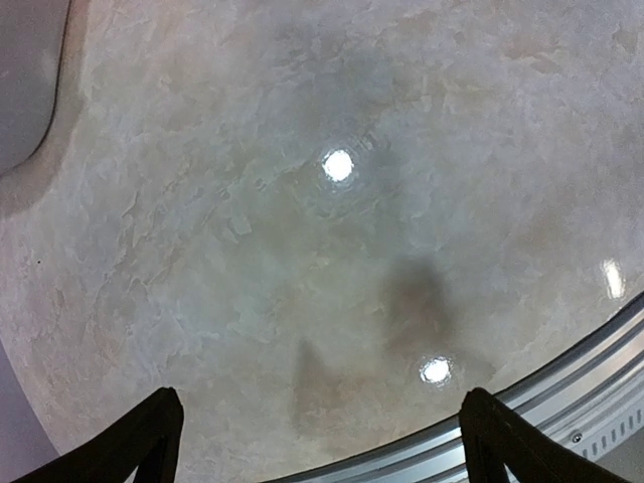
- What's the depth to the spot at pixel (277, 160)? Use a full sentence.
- From where the picture was taken, the spot at pixel (277, 160) is about 23.4 cm away.
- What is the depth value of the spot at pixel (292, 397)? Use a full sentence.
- The estimated depth of the spot at pixel (292, 397) from the camera is 24.0 cm.
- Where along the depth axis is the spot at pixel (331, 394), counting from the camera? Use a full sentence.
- In camera coordinates, the spot at pixel (331, 394) has a depth of 23.5 cm.
